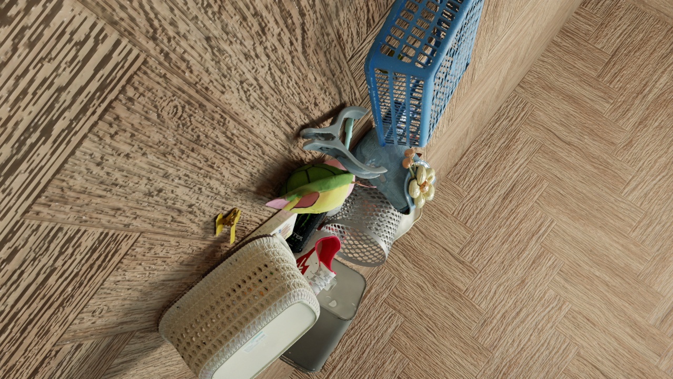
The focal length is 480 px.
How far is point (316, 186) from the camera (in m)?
0.78
